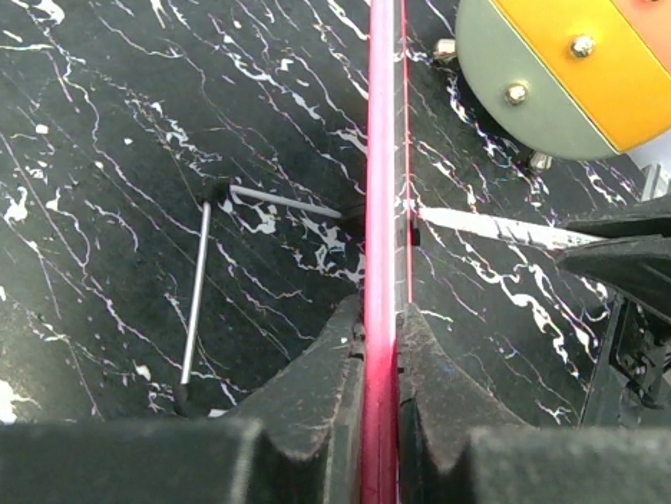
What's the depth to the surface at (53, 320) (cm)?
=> 33.4 cm, roughly.
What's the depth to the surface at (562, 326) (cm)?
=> 57.3 cm, roughly.
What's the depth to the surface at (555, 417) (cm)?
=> 51.8 cm, roughly.
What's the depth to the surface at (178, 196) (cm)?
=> 40.3 cm, roughly.
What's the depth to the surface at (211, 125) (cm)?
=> 44.0 cm, roughly.
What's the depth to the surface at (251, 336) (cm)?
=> 39.2 cm, roughly.
